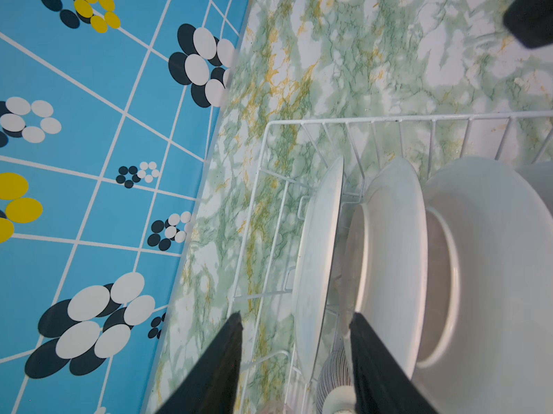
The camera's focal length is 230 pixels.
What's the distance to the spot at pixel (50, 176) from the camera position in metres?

Approximately 0.360 metres.

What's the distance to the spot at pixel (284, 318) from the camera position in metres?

Approximately 0.362 metres.

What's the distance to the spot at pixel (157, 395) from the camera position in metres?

Approximately 0.494 metres.

